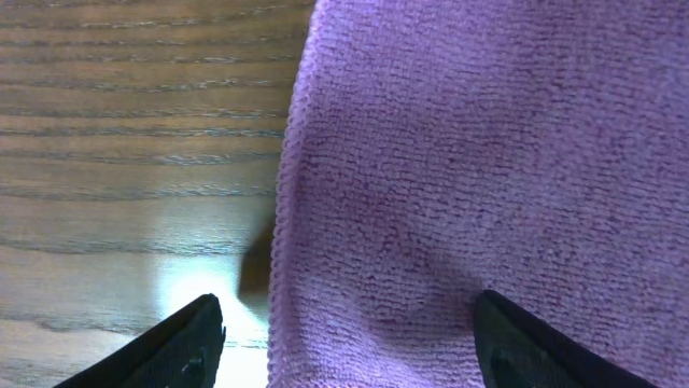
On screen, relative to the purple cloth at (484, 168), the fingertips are lower.
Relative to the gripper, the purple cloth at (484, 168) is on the right.
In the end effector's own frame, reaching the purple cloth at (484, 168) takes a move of 1.4 inches to the right, 1.6 inches up and 0.5 inches forward.
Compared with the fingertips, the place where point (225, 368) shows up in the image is lower.
